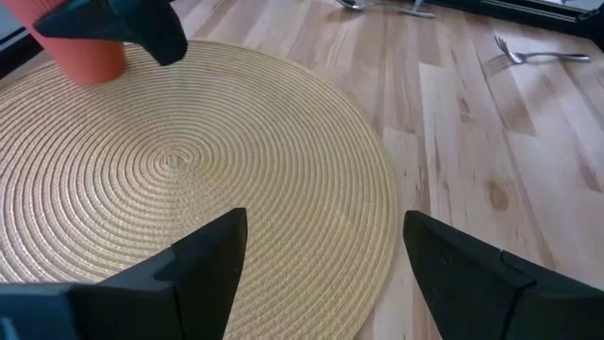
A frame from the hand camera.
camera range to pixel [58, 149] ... 0.249 metres
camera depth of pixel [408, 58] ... 0.414 metres
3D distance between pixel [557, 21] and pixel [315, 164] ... 0.564 metres
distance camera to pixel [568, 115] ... 0.379 metres
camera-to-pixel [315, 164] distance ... 0.274 metres
